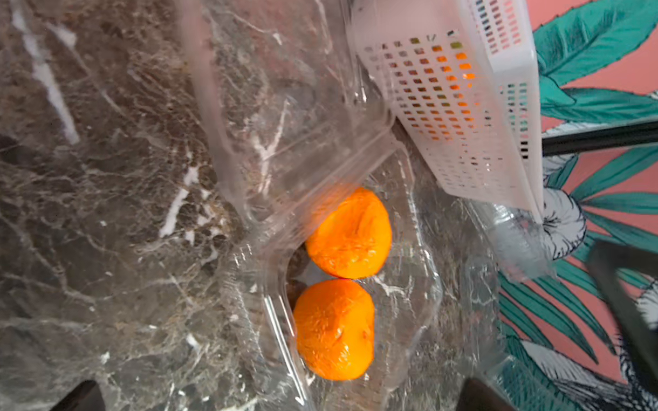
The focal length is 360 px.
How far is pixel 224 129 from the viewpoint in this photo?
0.203 meters

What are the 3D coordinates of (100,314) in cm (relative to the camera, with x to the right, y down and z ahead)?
(-9.6, 4.2, 14.0)

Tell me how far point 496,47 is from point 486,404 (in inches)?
21.96

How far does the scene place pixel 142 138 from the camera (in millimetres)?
160

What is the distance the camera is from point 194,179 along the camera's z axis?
0.602 ft

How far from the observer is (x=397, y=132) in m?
0.407

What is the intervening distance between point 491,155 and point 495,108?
0.286ft

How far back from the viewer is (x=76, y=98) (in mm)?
137

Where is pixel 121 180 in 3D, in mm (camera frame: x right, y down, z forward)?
(-93, -11, 151)

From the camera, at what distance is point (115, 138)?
0.149 m

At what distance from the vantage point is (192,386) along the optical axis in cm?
17.6

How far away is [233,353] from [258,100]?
0.472 feet

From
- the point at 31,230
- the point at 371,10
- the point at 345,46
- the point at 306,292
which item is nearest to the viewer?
the point at 31,230

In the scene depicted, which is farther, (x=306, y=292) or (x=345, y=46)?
(x=345, y=46)

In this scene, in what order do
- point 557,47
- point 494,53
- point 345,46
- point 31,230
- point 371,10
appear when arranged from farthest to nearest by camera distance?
point 557,47
point 494,53
point 345,46
point 371,10
point 31,230

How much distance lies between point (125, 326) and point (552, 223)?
0.838 m

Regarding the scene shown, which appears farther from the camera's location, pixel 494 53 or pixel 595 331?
pixel 595 331

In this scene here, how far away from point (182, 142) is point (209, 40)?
62 millimetres

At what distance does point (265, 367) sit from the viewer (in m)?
0.219

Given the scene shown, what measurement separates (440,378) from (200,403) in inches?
13.80

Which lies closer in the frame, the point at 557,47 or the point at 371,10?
the point at 371,10

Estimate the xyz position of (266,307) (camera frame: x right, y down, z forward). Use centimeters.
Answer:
(-4.0, 5.8, 22.2)

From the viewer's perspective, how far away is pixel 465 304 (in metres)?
0.564
